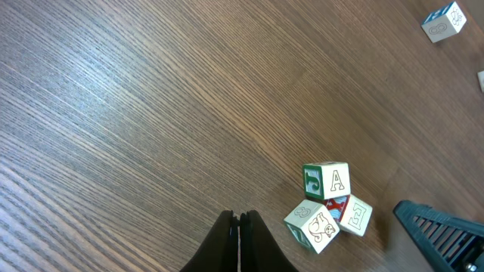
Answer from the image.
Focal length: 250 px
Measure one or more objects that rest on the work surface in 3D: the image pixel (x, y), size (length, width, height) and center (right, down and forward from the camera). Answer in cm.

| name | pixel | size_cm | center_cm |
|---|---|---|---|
| white alphabet block | [311, 224] | [3.4, 3.3, 3.1] | [5.9, 8.0, 22.1] |
| white alphabet block | [328, 180] | [3.1, 3.1, 3.1] | [7.7, 4.1, 23.1] |

